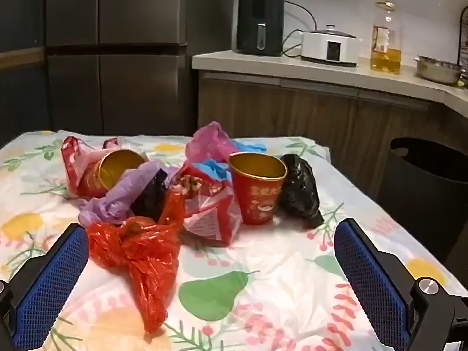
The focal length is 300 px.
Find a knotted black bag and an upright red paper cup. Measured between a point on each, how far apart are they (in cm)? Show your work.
Knotted black bag: at (300, 191), depth: about 36.6 cm
Upright red paper cup: at (258, 188), depth: about 36.5 cm
Gap across the image: about 5.5 cm
Depth gap = 36.6 - 36.5 = 0.1 cm
Distance = sqrt(gap across the image^2 + depth gap^2) = sqrt(5.5^2 + 0.1^2) = 5.5 cm
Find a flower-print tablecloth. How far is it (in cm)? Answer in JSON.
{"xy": [226, 327], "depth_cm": 24.9}
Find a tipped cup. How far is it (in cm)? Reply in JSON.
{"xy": [112, 171], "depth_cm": 37.8}
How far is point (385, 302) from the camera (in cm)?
6.7
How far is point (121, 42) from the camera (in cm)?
107.2
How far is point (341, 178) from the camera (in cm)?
55.6
